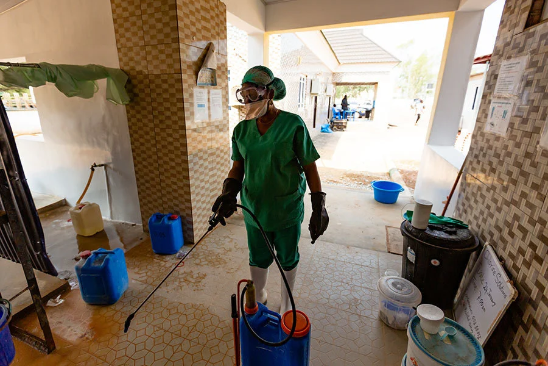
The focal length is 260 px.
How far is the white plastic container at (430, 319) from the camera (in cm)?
124.2
